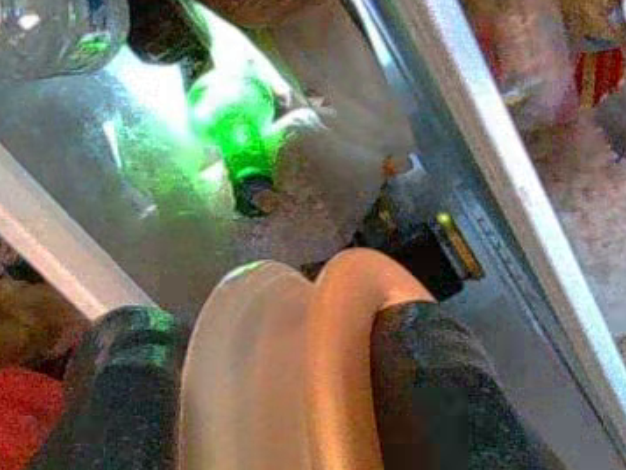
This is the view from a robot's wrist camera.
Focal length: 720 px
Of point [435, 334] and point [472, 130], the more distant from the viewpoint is point [472, 130].
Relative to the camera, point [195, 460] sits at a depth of 8 centimetres.
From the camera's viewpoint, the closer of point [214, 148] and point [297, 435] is point [297, 435].
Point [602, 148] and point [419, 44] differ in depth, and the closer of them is point [419, 44].
